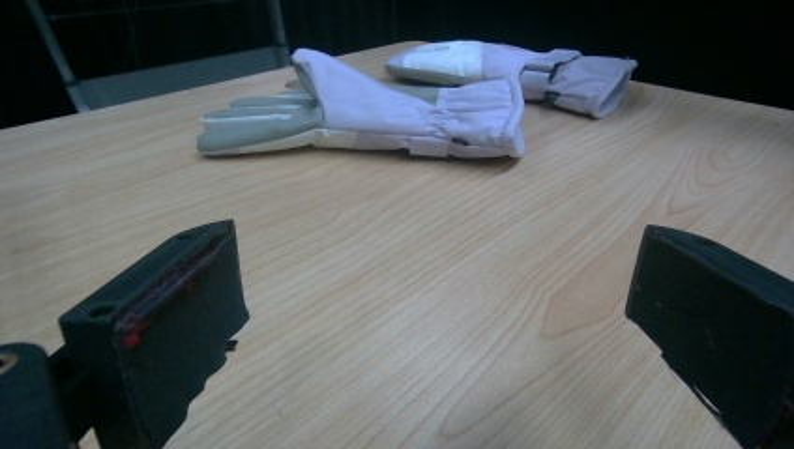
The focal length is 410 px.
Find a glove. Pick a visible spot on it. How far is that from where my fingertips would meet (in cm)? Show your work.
Where the fingertips would meet: pixel (434, 247), depth ≈ 11.2 cm
Glove: pixel (349, 113), depth ≈ 29.0 cm
Ahead = object depth - fingertip depth = 29.0 - 11.2 = 17.8 cm
Right of the fingertips ≈ -4.3 cm
Down from the fingertips ≈ -8.6 cm
Total distance = √(ahead² + right² + down²) = √(17.8² + (-4.3)² + (-8.6)²) = 20.2 cm
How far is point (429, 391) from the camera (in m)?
0.143
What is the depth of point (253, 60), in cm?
150.4
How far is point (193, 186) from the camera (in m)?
0.274
